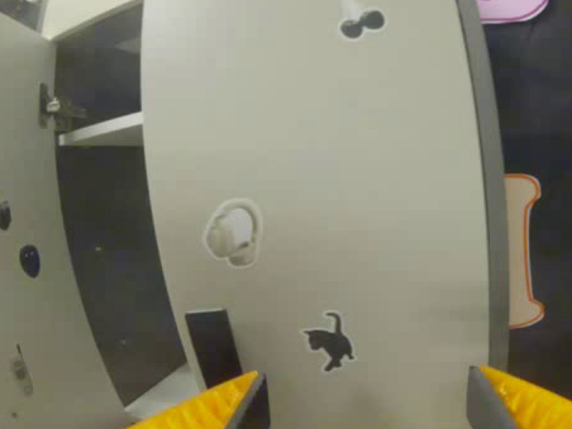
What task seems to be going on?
The gripper seems to be opening or closing a cabinet door.
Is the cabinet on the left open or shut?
The cabinet on the left is open.
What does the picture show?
A gripper with orange fingers is in front of a pale cabinet decorated with stickers, including a black cat, with an open compartment on the left.
Say the depth of the point @ (x=99, y=128). Give it in metres.
That's 0.469 m.
Give the 3D distance separating pixel (x=58, y=363) and the point @ (x=99, y=128). Give it in metres.
Estimated: 0.334 m.
Need depth of pixel (x=272, y=233) from the camera. Give it in metres.
0.319 m.
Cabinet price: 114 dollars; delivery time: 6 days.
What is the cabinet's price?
114 dollars
